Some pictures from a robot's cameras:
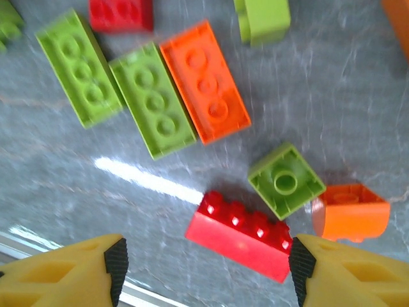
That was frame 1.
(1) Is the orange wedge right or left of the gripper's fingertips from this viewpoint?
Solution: Right
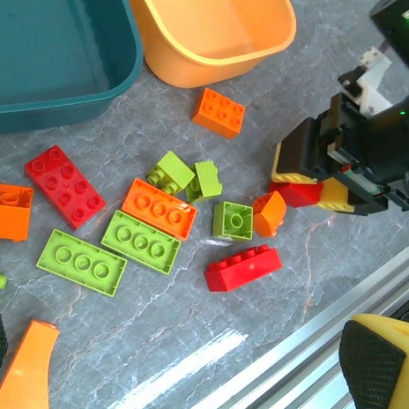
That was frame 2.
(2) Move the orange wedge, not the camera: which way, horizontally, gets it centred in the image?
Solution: Right
